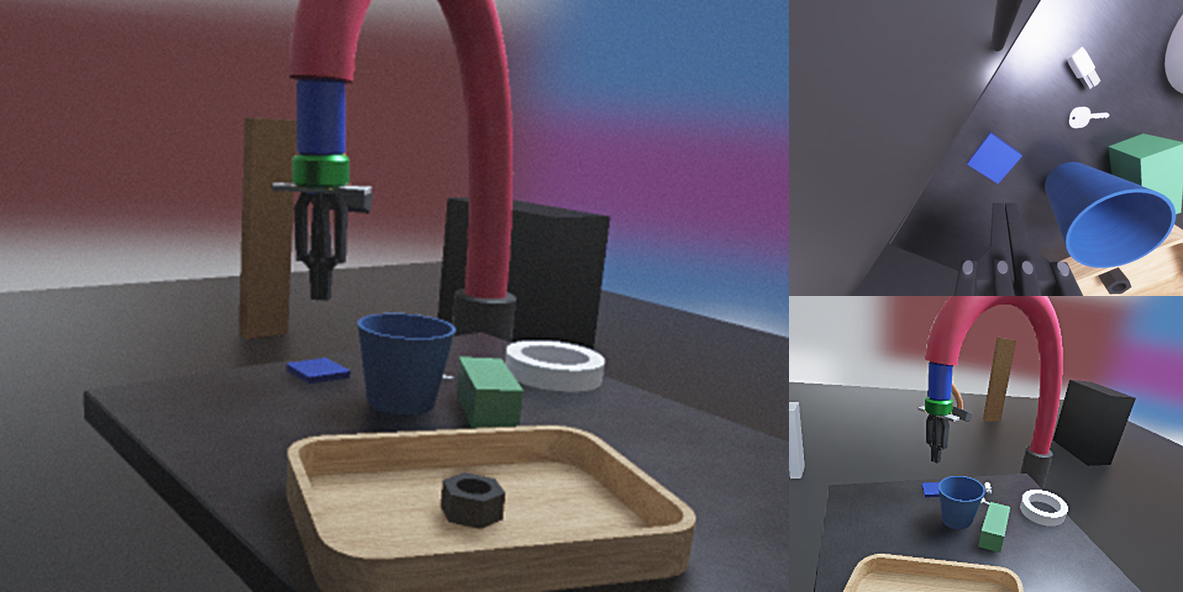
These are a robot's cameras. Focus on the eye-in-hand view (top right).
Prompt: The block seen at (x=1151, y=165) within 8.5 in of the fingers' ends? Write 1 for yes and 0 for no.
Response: 1

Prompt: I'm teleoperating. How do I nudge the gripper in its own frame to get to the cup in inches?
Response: right by 5.0 in, down by 2.2 in, forward by 1.7 in

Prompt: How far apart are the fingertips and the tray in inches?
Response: 14.5 in

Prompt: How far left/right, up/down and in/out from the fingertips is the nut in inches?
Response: right by 7.9 in, down by 8.3 in, forward by 2.6 in

